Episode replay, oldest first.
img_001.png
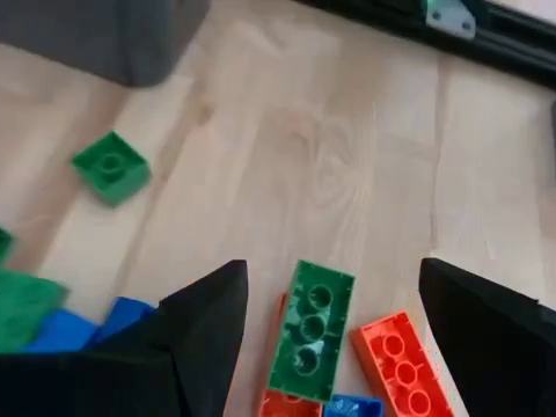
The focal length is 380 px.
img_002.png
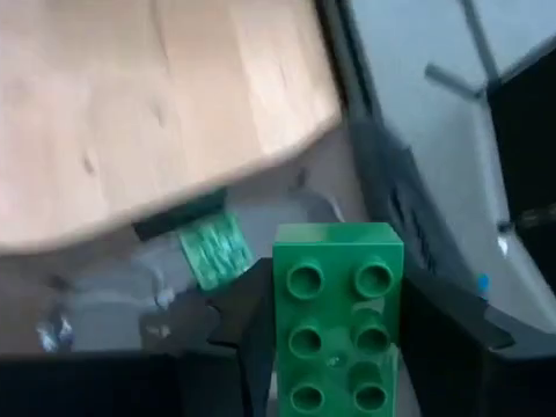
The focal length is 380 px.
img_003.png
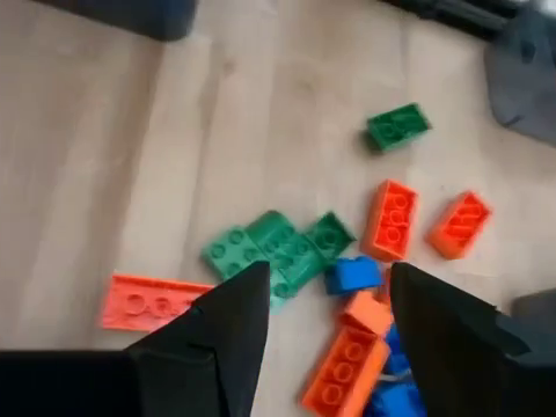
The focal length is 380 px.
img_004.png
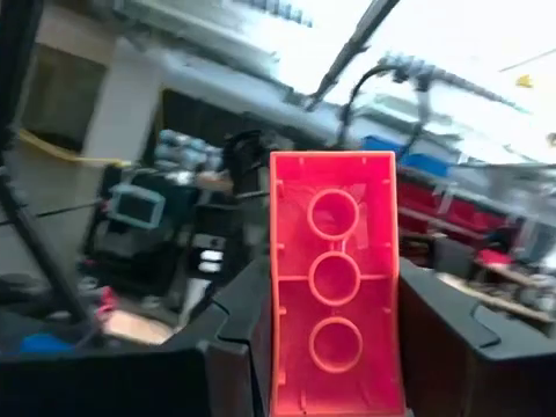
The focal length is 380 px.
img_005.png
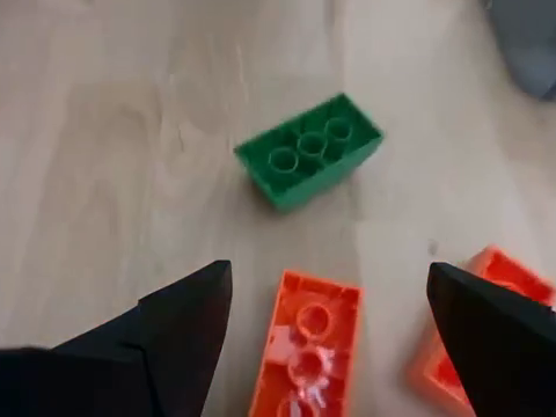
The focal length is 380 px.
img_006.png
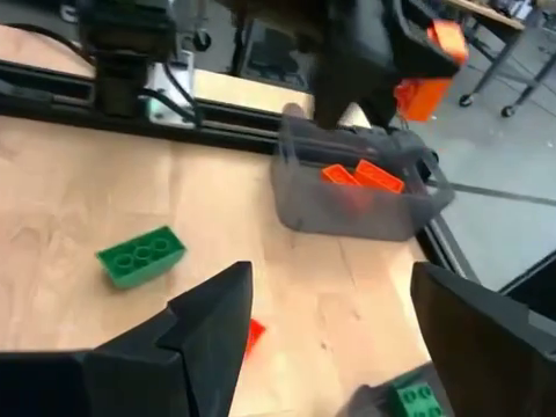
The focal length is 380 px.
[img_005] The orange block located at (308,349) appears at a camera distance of 13.1 cm.
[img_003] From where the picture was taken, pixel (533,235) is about 37.6 cm away.
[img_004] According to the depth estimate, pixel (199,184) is 256.3 cm from the camera.
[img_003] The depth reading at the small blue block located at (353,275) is 26.9 cm.
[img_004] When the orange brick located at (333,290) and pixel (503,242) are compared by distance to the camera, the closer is the orange brick located at (333,290).
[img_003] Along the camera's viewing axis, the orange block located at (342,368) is 25.6 cm out.
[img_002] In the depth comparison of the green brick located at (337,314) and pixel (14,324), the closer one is the green brick located at (337,314).
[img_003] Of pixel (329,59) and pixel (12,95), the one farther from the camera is pixel (329,59).
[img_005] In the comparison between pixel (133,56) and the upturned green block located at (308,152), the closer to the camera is the upturned green block located at (308,152).
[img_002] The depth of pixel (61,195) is 21.6 cm.
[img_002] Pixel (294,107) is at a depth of 26.4 cm.
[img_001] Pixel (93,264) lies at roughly 21.8 cm from the camera.
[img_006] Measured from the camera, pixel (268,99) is 58.8 cm away.
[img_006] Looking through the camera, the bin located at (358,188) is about 37.6 cm away.
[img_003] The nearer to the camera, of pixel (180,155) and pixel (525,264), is pixel (180,155).
